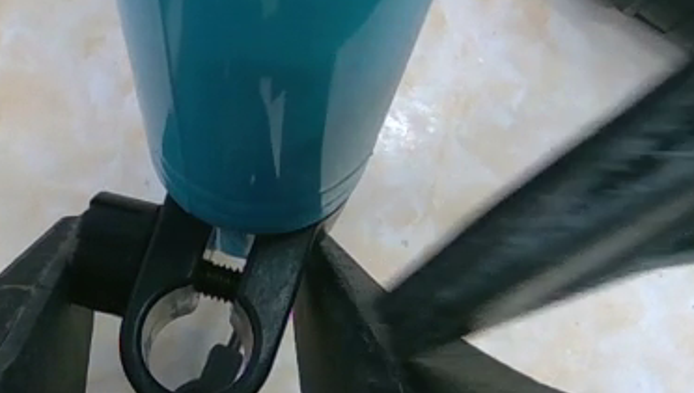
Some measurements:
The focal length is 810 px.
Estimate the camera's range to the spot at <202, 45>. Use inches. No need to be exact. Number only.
3

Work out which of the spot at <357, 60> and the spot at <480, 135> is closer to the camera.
spot at <357, 60>

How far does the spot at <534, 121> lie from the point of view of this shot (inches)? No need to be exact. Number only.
13

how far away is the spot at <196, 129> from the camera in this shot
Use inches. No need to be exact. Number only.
4

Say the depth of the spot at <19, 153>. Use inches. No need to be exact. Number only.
12

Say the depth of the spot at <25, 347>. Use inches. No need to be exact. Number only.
3

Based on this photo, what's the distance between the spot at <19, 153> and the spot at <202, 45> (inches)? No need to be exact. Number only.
10

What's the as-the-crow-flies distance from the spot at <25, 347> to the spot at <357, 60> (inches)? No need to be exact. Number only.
2

